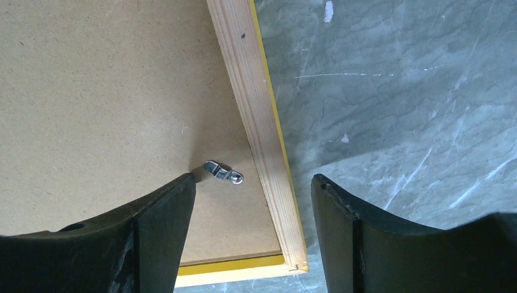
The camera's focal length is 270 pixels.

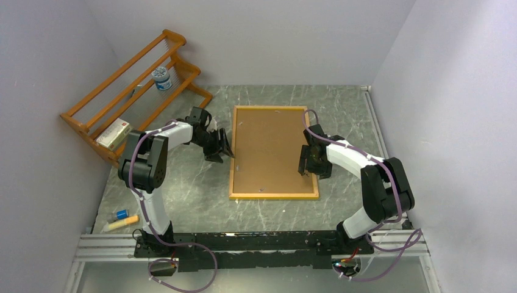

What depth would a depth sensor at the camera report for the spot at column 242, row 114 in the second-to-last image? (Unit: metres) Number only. 0.129
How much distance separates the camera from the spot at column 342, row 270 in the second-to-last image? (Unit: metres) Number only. 0.089
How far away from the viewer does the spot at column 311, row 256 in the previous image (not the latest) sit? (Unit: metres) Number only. 0.209
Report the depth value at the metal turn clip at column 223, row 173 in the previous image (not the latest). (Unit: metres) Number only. 0.153
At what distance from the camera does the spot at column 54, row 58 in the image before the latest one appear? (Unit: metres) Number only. 0.121
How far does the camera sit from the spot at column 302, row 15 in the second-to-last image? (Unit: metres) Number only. 0.115
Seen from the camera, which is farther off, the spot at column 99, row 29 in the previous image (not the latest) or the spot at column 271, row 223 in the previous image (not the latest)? spot at column 271, row 223 in the previous image (not the latest)
